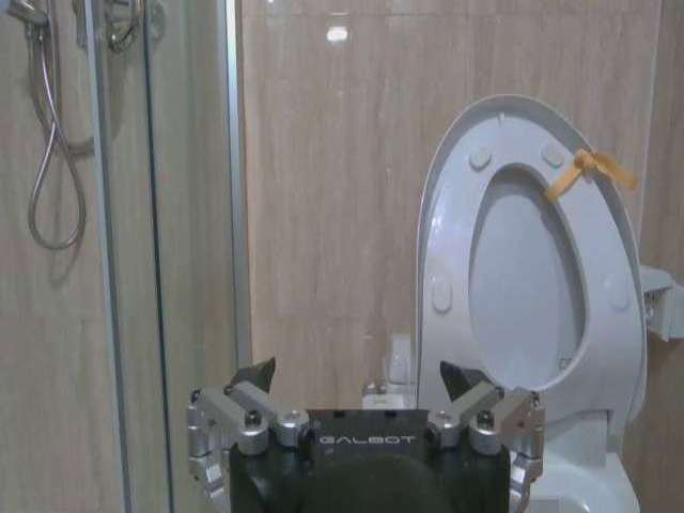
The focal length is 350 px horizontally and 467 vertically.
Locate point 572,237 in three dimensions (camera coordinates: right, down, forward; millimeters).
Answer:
(409, -31, 613)

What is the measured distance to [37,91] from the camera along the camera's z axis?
2.995ft

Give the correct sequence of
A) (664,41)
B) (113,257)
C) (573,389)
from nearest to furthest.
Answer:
(113,257) → (573,389) → (664,41)

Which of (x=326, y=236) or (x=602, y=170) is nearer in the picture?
(x=602, y=170)

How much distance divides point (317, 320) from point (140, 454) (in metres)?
0.497

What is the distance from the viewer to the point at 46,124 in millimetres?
925

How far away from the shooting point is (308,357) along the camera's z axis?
0.963m

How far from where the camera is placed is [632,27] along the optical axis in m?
0.885

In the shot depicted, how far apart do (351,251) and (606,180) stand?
0.572 meters

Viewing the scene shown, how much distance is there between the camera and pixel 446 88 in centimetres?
91.1

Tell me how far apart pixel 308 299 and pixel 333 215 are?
188 mm

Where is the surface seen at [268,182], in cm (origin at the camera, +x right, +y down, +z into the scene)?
(-20.5, -16.2, 94.8)

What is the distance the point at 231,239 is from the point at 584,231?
78.6cm

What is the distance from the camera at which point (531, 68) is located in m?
0.901

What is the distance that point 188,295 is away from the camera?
2.296 ft

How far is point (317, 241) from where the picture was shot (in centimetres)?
95.3

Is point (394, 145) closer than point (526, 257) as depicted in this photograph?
No

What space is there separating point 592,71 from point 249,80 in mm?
905

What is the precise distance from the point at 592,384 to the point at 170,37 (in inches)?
34.56

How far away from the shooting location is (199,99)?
0.742 metres

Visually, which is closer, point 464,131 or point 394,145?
point 464,131

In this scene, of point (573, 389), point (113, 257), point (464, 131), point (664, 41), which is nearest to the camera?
point (113, 257)

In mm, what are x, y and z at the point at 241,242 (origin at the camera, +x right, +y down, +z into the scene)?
(-279, -39, 940)
